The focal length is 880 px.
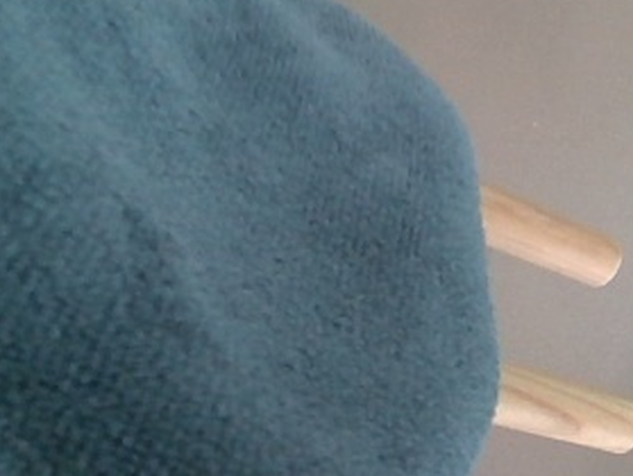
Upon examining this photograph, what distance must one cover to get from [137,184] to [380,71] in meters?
0.06

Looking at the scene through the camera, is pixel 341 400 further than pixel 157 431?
Yes

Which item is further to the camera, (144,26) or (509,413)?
(509,413)

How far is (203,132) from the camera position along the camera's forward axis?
0.483 feet

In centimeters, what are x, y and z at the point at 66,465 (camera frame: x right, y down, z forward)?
(-3.0, 2.8, 10.9)

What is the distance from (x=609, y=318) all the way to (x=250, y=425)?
28.2 cm

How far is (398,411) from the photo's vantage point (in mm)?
137

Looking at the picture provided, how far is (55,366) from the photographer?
113 millimetres

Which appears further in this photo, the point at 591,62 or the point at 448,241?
the point at 591,62

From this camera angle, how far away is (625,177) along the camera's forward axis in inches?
14.16

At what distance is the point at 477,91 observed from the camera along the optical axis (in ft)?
1.07

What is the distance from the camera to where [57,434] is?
110 millimetres

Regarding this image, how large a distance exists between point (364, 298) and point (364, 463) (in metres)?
0.03

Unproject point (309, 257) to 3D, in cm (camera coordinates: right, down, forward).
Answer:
(-0.1, 0.3, 14.6)

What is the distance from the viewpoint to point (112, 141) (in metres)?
0.13

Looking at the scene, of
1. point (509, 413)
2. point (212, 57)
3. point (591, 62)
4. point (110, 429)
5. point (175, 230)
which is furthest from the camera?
point (591, 62)

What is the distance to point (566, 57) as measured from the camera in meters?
0.34

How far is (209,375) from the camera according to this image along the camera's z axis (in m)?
0.12

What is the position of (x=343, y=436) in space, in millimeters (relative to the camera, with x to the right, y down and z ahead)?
(4, 29, 128)

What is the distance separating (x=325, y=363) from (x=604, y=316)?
0.855ft

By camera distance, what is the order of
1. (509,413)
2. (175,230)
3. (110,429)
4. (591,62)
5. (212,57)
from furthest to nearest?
(591,62)
(509,413)
(212,57)
(175,230)
(110,429)

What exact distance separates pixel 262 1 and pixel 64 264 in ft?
0.24

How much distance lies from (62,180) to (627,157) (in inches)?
11.35
